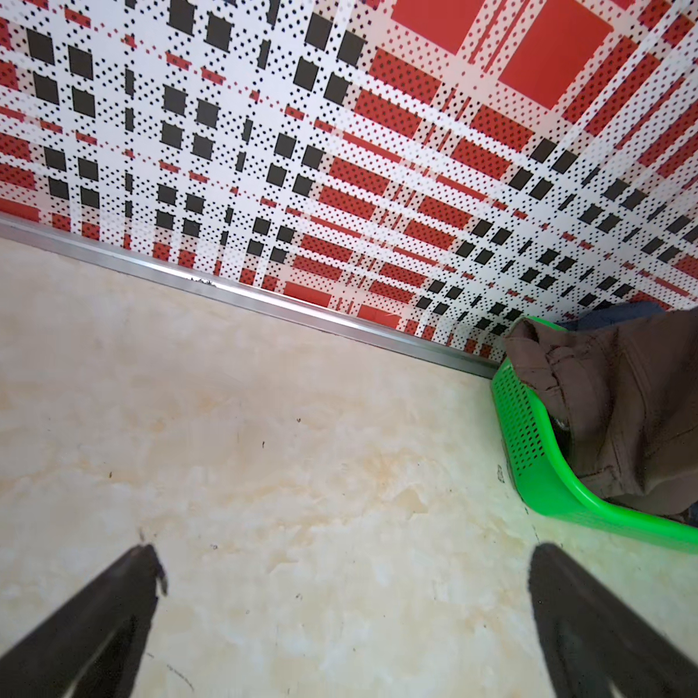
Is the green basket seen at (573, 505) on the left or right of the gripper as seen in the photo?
Right, judging by the image.
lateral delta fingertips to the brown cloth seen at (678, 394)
Something like 0.325 m right.
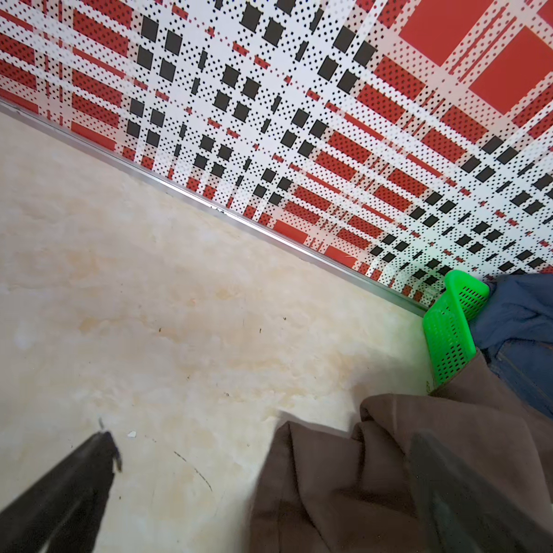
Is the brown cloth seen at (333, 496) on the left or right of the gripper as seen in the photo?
Right, judging by the image.
